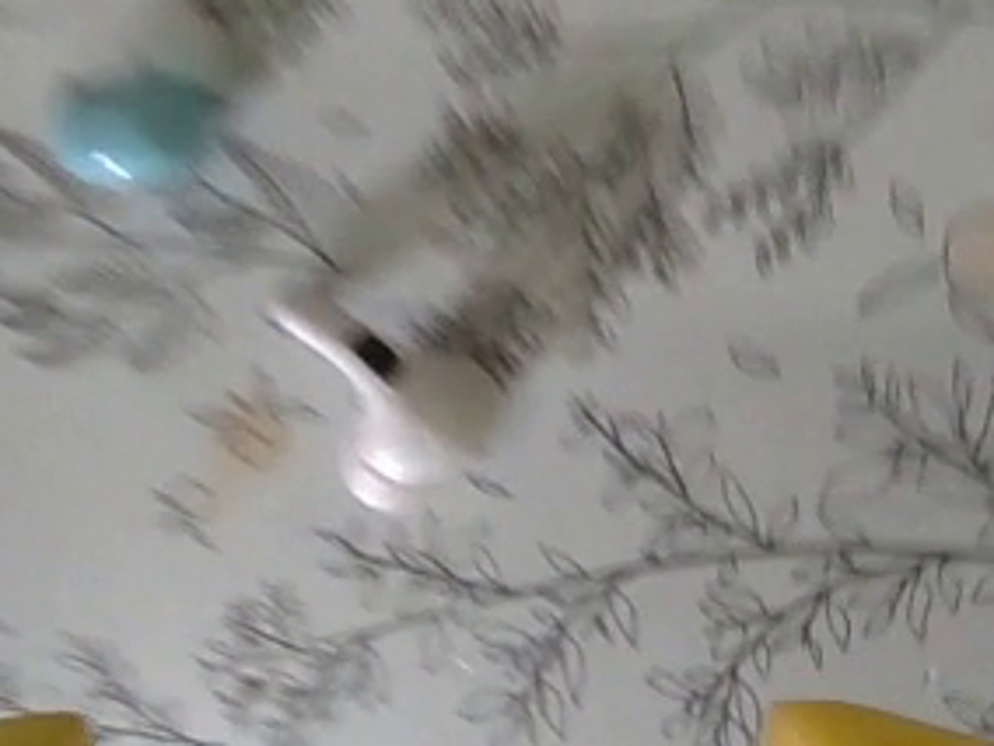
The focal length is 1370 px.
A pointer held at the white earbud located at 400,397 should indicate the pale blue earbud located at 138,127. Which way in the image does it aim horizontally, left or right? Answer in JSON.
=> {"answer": "left"}
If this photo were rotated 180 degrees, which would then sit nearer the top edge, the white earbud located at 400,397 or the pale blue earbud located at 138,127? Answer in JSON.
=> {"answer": "the white earbud"}
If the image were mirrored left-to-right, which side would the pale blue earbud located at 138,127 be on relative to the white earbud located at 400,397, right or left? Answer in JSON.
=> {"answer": "right"}
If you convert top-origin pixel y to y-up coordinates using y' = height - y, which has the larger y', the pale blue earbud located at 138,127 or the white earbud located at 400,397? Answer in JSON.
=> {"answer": "the pale blue earbud"}
